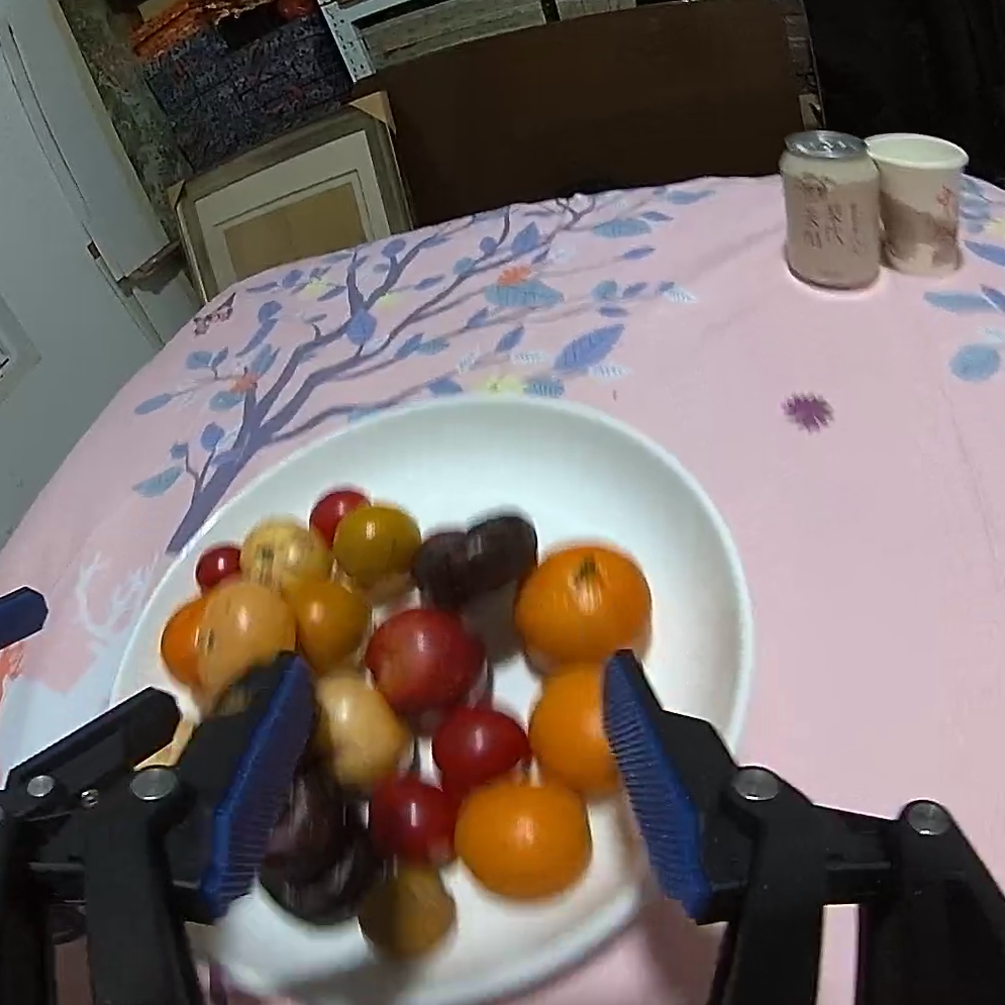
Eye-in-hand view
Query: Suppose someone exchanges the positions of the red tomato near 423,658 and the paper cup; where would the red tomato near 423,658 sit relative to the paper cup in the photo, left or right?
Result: right
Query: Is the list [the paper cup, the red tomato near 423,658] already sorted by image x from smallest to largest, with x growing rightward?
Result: no
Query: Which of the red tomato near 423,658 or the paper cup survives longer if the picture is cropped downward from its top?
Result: the red tomato
